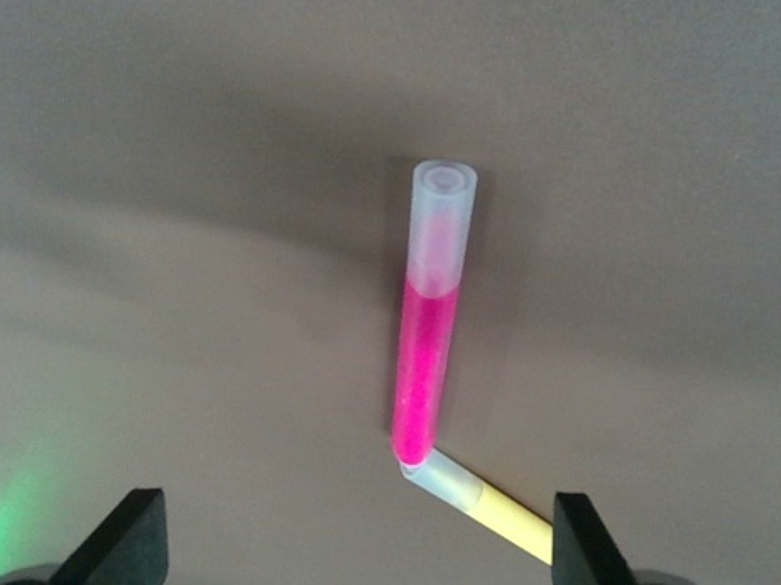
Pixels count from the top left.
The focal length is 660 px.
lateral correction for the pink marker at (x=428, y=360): right
